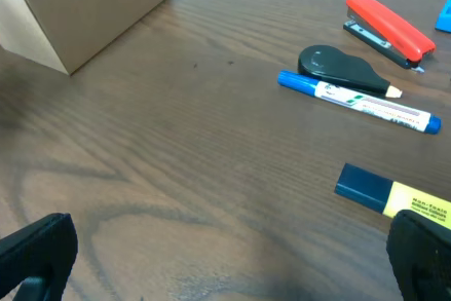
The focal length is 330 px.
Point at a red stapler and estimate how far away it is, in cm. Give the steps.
Location: (376, 25)
Edge pixels: (376, 48), (397, 16)
Size in pixels = sqrt((397 - 376)**2 + (48 - 16)**2) = 38 px
Real size ~ 3.6 cm
Distance from the camera = focal length * real size / size in pixels = 330 * 3.6 / 38 = 31.3 cm
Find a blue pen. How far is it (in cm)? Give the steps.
Location: (419, 120)
Edge pixels: (278, 76), (440, 127)
Size in pixels = sqrt((440 - 278)**2 + (127 - 76)**2) = 170 px
Real size ~ 13.9 cm
Distance from the camera = focal length * real size / size in pixels = 330 * 13.9 / 170 = 27.0 cm
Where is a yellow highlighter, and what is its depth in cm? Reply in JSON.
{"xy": [380, 193], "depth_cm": 22.0}
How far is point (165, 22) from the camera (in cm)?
43.1
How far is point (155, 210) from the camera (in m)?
0.25
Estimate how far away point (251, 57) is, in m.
0.36
